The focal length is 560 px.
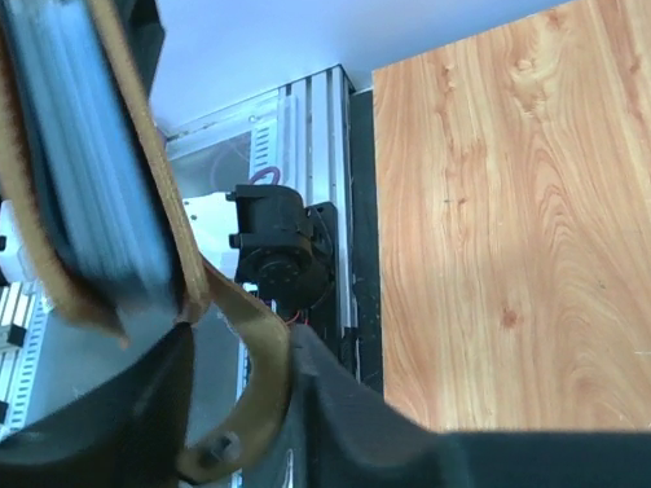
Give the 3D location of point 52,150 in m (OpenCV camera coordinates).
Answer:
(-0.046, -0.016, 0.089)

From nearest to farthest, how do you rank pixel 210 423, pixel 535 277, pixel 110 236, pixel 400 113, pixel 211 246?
pixel 110 236 → pixel 211 246 → pixel 535 277 → pixel 210 423 → pixel 400 113

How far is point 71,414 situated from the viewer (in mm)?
81

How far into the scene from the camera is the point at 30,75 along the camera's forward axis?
0.299ft

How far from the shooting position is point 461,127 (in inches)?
24.03

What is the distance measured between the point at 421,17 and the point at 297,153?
0.697ft

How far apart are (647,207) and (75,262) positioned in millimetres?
508

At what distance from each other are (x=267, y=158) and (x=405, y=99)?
0.18 m

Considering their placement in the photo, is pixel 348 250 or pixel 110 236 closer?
pixel 110 236

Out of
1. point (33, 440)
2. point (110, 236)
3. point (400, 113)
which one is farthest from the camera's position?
point (400, 113)

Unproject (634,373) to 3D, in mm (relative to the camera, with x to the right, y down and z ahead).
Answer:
(231, 98, 440)

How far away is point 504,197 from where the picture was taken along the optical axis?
0.55 meters

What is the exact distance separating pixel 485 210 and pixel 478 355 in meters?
0.14

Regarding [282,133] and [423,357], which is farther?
[282,133]

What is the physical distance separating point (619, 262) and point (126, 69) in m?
0.48

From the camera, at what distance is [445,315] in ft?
1.71

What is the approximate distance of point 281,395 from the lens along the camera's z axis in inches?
4.79

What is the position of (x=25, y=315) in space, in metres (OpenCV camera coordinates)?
(-0.448, 0.106, 0.782)

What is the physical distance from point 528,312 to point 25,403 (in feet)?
2.07

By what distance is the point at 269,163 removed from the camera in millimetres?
709

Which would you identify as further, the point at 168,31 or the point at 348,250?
the point at 168,31

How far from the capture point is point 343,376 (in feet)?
0.34

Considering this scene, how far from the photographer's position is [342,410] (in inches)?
3.38
